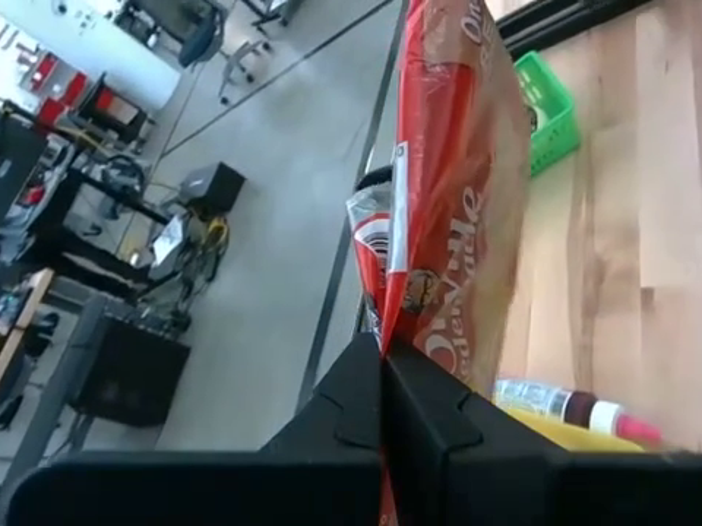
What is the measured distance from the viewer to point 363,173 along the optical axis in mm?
2304

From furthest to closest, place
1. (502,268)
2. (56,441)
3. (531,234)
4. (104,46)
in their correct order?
1. (104,46)
2. (56,441)
3. (531,234)
4. (502,268)

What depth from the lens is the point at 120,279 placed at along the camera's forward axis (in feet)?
10.590

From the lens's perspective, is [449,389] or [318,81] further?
[318,81]

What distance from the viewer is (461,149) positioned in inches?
4.40

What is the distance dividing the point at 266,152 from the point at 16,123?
1459mm

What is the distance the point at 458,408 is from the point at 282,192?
2.799 metres

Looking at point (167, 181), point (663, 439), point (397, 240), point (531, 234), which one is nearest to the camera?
point (397, 240)

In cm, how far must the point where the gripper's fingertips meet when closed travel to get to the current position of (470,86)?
6.6

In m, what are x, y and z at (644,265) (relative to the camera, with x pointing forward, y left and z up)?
(0.385, -0.235, -0.002)

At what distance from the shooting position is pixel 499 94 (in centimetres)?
12.6

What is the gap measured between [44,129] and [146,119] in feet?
9.900

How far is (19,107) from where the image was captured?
267.8cm

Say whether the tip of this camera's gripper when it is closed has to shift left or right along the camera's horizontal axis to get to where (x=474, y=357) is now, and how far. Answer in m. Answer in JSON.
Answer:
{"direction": "right", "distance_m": 0.024}

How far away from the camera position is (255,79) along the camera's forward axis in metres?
4.049

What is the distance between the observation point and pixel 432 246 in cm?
10.6

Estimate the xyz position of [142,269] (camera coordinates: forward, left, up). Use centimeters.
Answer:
(334.5, 149.5, -4.7)

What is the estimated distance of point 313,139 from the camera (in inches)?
111.29

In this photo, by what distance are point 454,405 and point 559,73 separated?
0.567 meters

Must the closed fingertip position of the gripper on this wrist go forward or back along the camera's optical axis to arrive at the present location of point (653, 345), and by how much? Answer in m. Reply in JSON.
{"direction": "forward", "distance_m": 0.245}

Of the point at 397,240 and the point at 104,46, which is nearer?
the point at 397,240

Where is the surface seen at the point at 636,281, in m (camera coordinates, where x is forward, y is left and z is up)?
(0.383, -0.228, -0.015)

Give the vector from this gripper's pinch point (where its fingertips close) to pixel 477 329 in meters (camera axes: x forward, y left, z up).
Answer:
(0.009, -0.025, 0.003)

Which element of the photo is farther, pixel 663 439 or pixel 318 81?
pixel 318 81

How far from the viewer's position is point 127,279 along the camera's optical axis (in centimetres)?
320.3

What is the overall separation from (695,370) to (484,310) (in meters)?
0.296

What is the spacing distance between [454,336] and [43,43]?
610.9 cm
